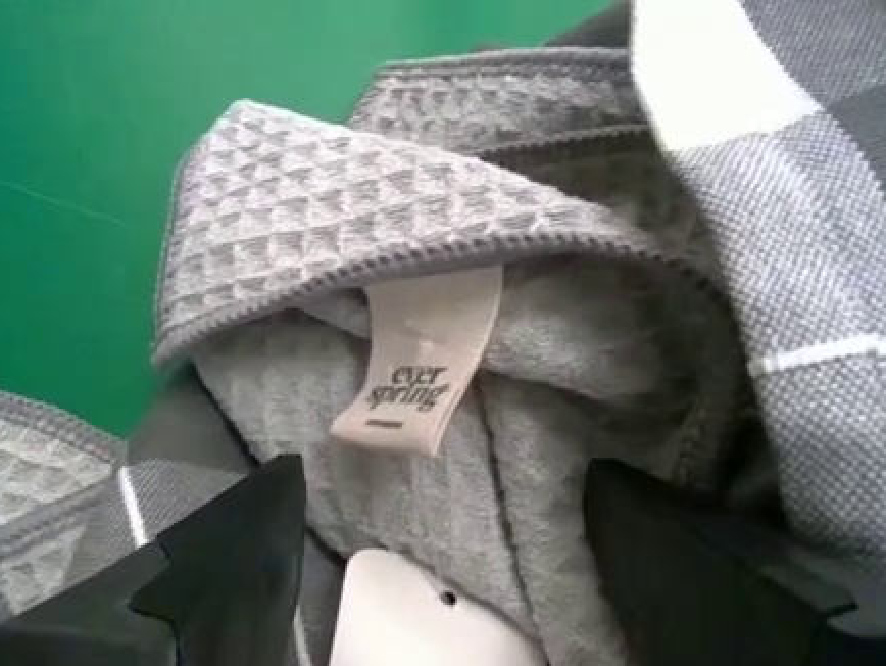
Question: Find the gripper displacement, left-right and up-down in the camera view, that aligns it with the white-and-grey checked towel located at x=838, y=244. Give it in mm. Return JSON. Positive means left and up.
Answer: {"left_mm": -38, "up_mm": 43}

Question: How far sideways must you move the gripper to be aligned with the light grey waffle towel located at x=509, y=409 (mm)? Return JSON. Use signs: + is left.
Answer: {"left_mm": -8}

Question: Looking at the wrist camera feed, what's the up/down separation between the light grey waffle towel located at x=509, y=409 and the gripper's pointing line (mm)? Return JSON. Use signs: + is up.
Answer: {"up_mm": 11}

